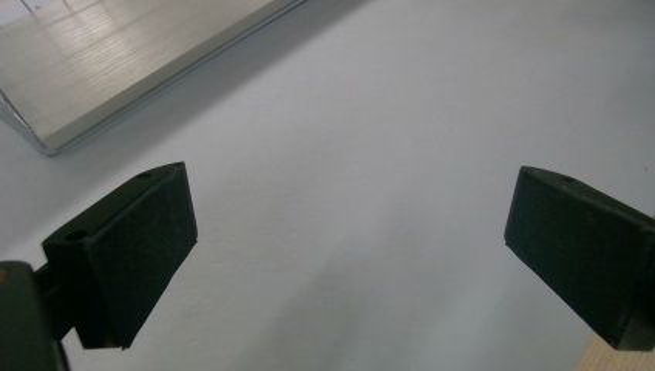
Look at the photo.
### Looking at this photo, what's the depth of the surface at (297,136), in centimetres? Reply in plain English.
Maybe 20.0 cm.

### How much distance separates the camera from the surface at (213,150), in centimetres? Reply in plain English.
Around 19.7 cm.

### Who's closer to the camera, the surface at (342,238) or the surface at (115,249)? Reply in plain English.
the surface at (115,249)

